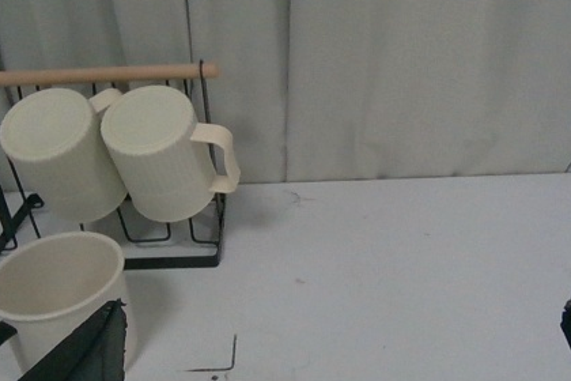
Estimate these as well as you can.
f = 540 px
Prompt: Once the image is turned upside down by a half-turn rotation, is the small white mug at pixel (50,134) on the right or left of the cup at pixel (157,140)?
(1) left (2) right
Response: (2) right

Prompt: If the small white mug at pixel (50,134) gets towed away from the middle of the image, which side goes last, right or left?
(1) right (2) left
Response: (1) right

